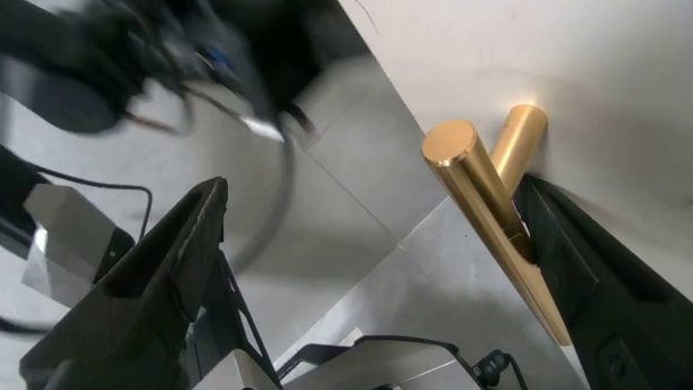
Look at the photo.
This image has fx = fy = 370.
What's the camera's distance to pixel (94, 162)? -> About 56.3 cm.
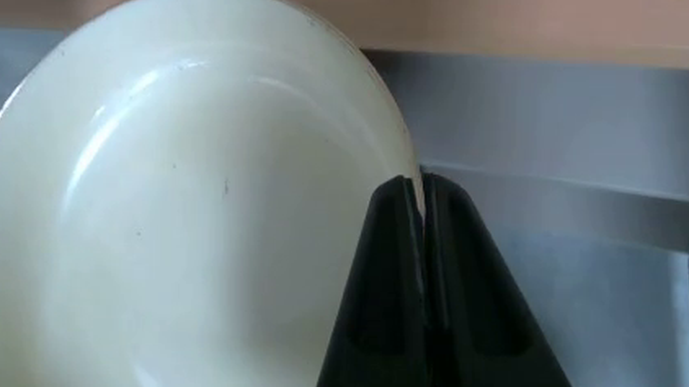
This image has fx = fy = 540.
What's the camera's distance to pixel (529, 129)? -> About 57.5 cm.
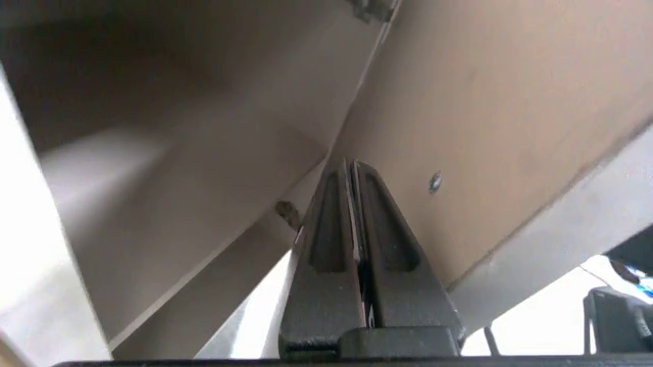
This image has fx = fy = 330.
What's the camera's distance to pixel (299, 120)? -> About 51.1 cm.
